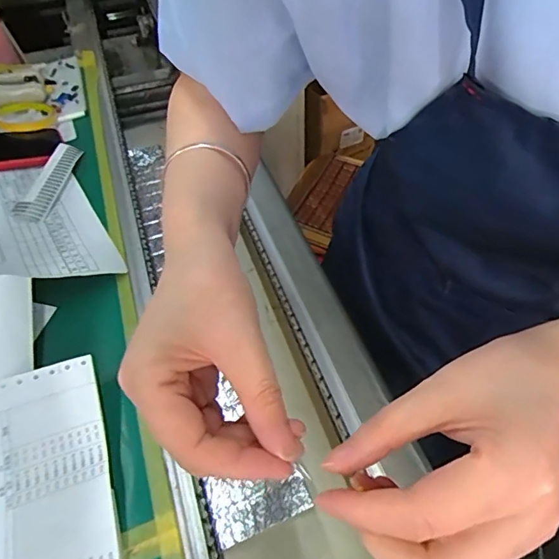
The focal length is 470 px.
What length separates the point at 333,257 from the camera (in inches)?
22.05

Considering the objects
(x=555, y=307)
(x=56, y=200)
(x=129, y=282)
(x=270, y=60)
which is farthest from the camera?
(x=56, y=200)

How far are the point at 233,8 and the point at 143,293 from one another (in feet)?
1.076

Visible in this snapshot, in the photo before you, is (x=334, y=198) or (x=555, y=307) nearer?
(x=555, y=307)

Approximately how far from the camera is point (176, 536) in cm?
33.8

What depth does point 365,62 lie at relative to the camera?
0.250 metres

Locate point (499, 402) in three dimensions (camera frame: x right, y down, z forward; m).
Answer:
(0.083, 0.046, 0.177)

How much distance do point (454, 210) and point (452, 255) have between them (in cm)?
7.6

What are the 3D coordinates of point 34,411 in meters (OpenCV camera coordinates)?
(-0.197, 0.106, 0.391)

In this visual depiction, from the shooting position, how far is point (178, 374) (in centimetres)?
20.0

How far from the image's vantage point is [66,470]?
1.211 feet

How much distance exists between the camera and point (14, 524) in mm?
351

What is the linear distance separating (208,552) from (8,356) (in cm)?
26.1

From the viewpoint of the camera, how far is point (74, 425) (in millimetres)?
385

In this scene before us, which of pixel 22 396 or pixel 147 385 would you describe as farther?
pixel 22 396

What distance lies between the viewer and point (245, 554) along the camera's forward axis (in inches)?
17.05

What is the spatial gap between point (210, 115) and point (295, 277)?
0.209m

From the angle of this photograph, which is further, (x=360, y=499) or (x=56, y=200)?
(x=56, y=200)

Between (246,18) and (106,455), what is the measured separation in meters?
0.326

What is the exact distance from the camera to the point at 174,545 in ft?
1.101

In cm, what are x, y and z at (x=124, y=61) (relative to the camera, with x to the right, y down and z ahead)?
(-35.3, -49.9, 107.5)

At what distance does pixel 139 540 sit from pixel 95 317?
0.754ft

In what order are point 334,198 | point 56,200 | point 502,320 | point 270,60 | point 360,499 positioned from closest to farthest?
1. point 360,499
2. point 270,60
3. point 502,320
4. point 56,200
5. point 334,198
